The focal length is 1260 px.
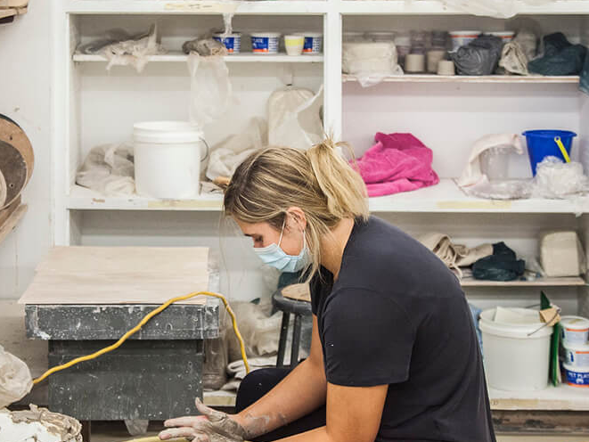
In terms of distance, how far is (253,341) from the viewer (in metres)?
4.94

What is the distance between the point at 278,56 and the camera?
16.2 ft

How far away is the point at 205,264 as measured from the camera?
12.0ft

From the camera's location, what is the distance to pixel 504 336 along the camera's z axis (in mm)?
4969

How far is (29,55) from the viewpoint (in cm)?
471

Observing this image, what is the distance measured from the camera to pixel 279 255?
8.59 feet

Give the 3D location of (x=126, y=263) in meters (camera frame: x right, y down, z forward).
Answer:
(-0.49, 0.12, 3.65)

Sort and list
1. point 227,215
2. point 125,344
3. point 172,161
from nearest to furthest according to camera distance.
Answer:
point 227,215
point 125,344
point 172,161

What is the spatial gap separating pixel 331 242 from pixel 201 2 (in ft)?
7.74

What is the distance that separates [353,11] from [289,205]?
2388mm

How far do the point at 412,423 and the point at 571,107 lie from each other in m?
3.08

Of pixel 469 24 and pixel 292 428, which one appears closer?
pixel 292 428

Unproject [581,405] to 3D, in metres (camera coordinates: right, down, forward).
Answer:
(1.07, 0.69, 4.95)

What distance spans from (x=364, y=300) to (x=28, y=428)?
78cm

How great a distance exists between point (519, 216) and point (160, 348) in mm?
2514

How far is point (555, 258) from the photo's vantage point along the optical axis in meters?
5.12

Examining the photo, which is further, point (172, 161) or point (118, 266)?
point (172, 161)

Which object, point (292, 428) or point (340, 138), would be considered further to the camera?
point (340, 138)

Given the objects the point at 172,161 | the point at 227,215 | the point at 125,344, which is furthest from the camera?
the point at 172,161

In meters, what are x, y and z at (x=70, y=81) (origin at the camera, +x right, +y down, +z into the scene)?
(-0.86, -0.54, 4.80)

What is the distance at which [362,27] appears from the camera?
526 centimetres

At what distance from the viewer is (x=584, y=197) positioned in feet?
16.1

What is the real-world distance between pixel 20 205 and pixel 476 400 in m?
2.51
